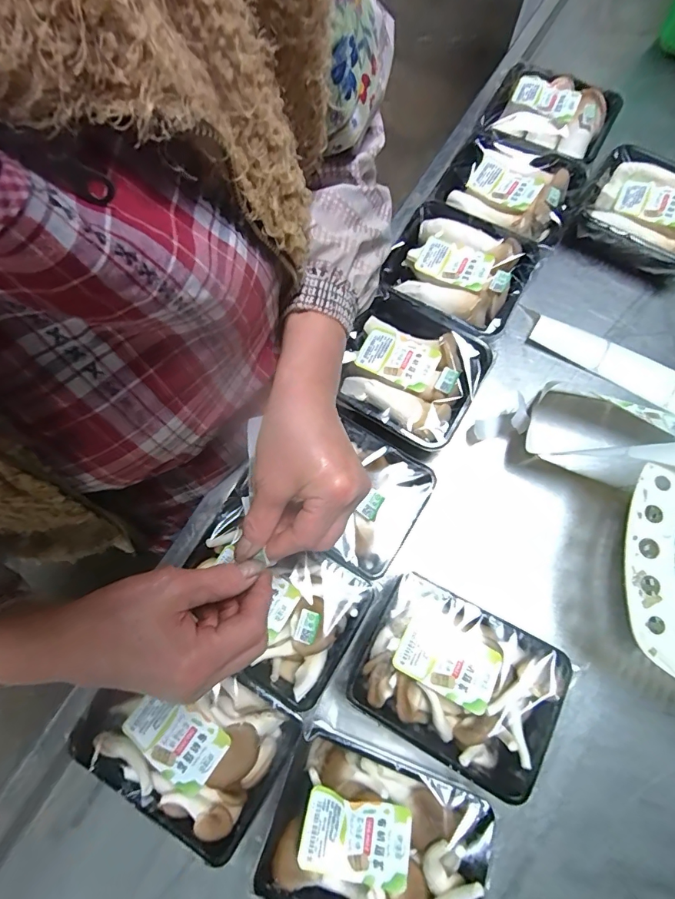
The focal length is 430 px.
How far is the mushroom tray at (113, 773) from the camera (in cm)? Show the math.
Edge pixels: (94, 697), (266, 799)
Physical size: about 17.0 cm
Size in pixels = sqrt((266 - 94)^2 + (799 - 697)^2) = 200 px
Distance from the camera = focal length * physical size / size in pixels = 430 * 17.0 / 200 = 36.5 cm
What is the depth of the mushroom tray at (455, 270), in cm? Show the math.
Edge pixels: (403, 234), (519, 297)
Physical size: about 15.8 cm
Size in pixels = sqrt((519 - 403)^2 + (297 - 234)^2) = 132 px
Distance from the camera = focal length * physical size / size in pixels = 430 * 15.8 / 132 = 51.5 cm
